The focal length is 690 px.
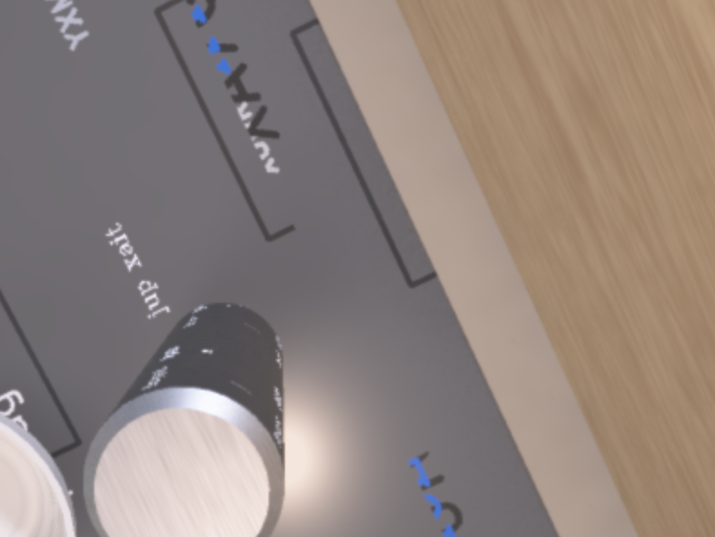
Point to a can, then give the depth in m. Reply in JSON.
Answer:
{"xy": [195, 443], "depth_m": 0.171}

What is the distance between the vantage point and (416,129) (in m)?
1.157

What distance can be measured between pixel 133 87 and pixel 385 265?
134mm

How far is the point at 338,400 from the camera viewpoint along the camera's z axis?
31.2cm

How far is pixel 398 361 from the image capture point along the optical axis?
313 mm

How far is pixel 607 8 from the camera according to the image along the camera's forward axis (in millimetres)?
580

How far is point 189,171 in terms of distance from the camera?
0.292 m

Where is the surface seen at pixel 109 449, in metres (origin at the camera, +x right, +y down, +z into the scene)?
(-0.063, 0.046, 0.168)

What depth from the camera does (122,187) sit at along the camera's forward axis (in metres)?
0.290

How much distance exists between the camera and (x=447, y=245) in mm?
1188

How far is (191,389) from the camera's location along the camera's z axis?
0.566 feet

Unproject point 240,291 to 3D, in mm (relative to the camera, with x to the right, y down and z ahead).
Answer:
(-52, 10, 301)
